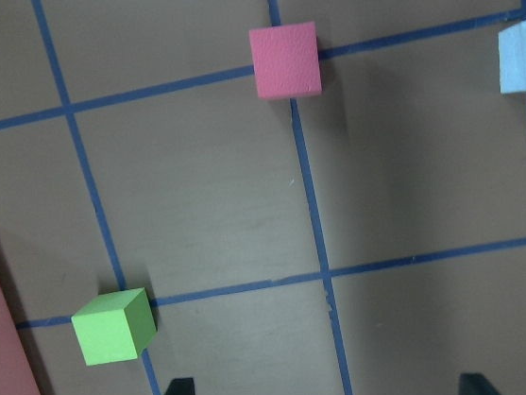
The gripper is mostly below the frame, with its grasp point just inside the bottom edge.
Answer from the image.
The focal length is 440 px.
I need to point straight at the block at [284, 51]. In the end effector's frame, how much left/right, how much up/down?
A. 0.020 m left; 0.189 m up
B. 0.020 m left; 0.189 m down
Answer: A.
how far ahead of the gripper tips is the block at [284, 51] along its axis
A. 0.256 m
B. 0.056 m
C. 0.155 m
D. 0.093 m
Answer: A.
